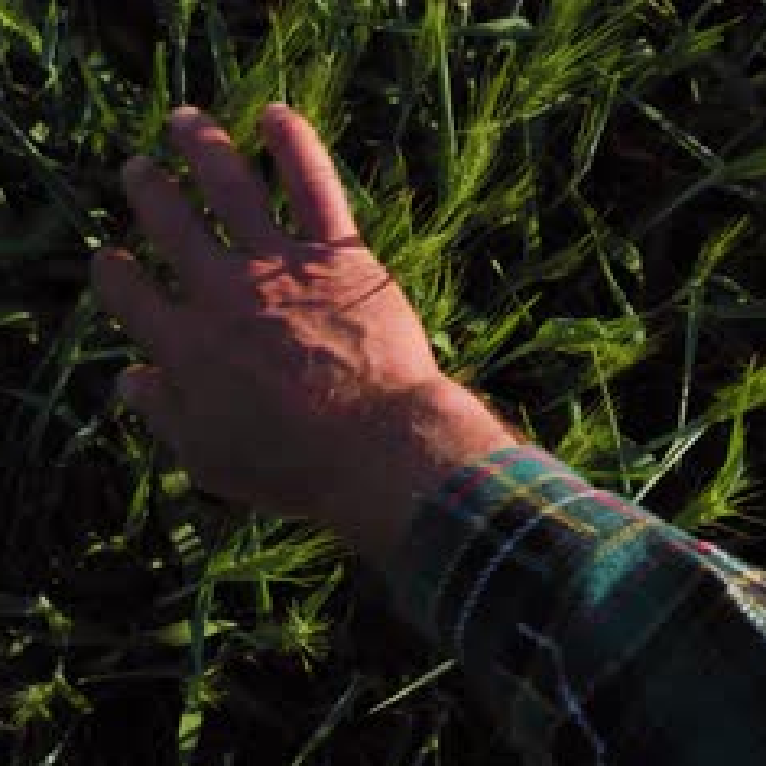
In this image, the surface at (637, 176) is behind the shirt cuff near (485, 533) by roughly 30.5 centimetres.
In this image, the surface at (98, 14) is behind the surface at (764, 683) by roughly 35.6 centimetres.
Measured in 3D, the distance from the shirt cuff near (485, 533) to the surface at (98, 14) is 46.4 centimetres.
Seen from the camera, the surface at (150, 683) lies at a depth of 109.7 centimetres.
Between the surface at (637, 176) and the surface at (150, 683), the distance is 43.6 centimetres.
